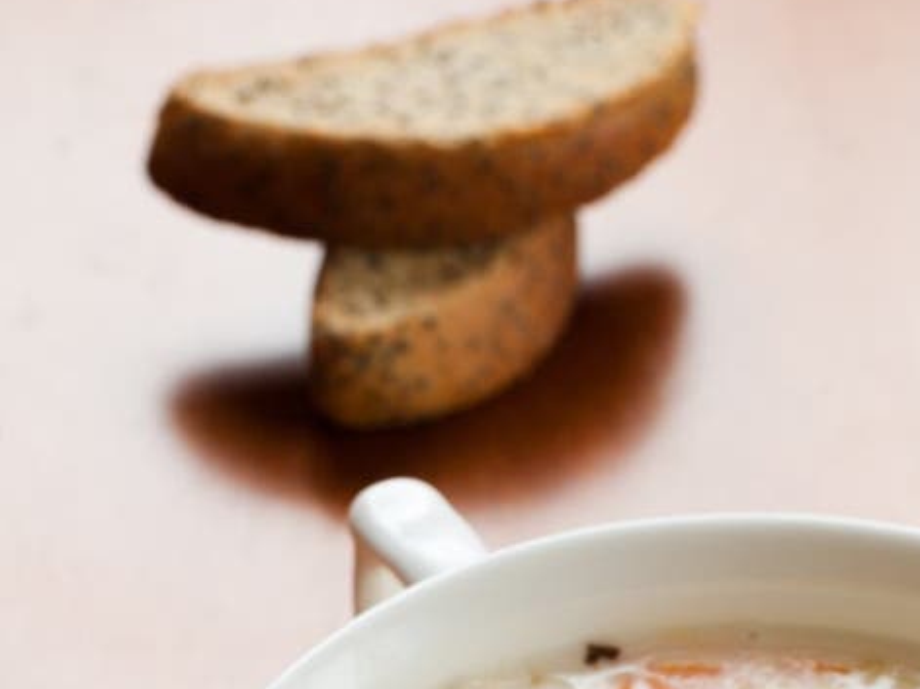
If I drew a straight line from the spot at pixel (458, 330) to the bread slice @ (438, 125), how long would it be? Report lengths in cm. Return JSON.
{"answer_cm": 3.5}
From where this photo was taken, how far away is the bowl handle @ (405, 537)? Report lengths in cm. Return JSON.
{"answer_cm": 39.8}
Does the bread slice @ (438, 125) lie farther from the camera than the spot at pixel (385, 518)? Return JSON.
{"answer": true}
Give me the depth of the spot at pixel (807, 135). Report lengths in cm. Return JSON.
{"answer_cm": 65.6}
